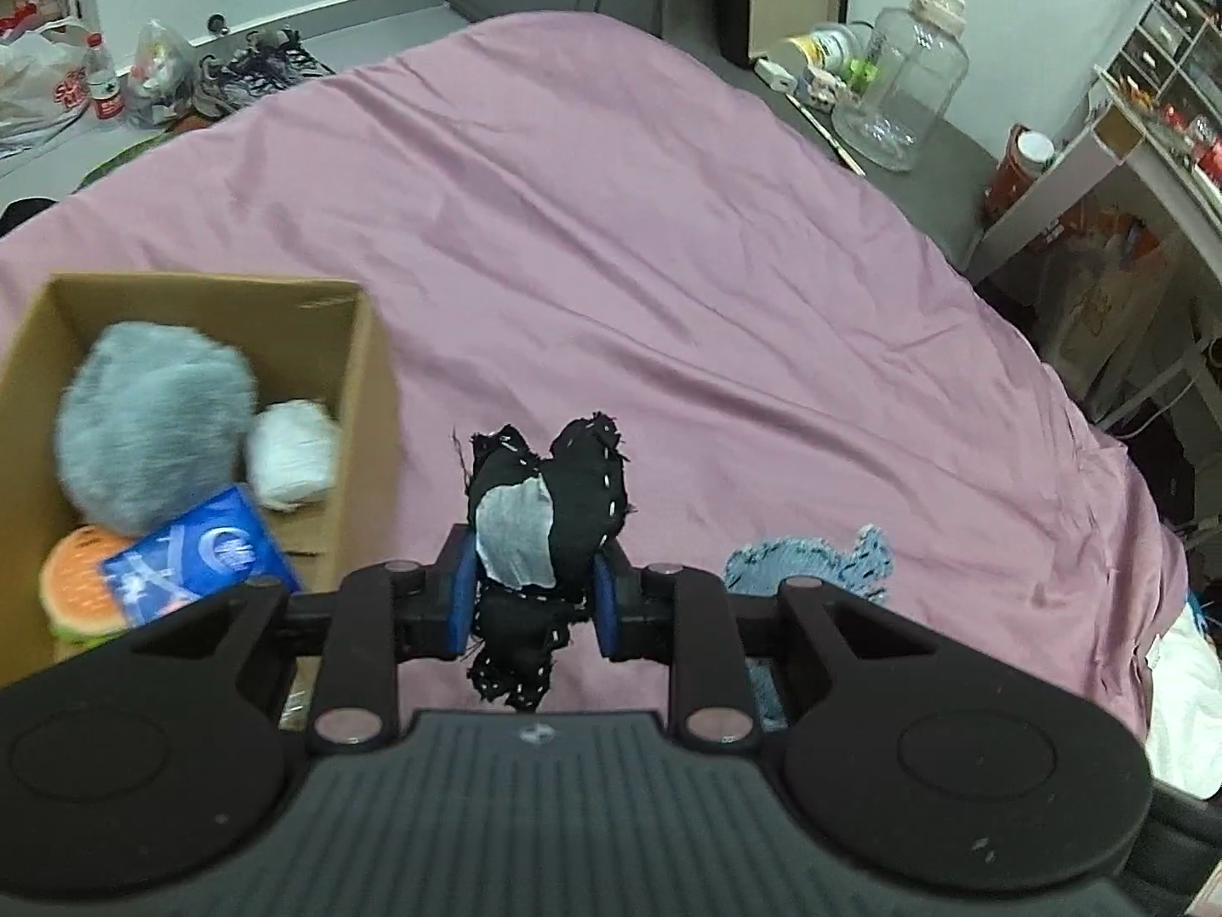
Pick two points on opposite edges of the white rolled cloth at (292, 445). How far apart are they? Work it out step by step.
True size ≈ 4.8 cm
Edges: (292, 400), (292, 512)
Apparent size = 512 - 400 = 112 px
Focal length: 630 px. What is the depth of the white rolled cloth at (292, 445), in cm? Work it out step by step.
Distance from the camera = focal length * true size / apparent size = 630 * 4.8 / 112 = 27.0 cm
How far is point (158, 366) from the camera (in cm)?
20.5
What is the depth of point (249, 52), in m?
1.002
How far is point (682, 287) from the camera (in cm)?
38.2
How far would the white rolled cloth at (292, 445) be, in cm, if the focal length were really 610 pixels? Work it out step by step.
Distance from the camera = focal length * true size / apparent size = 610 * 4.8 / 112 = 26.1 cm
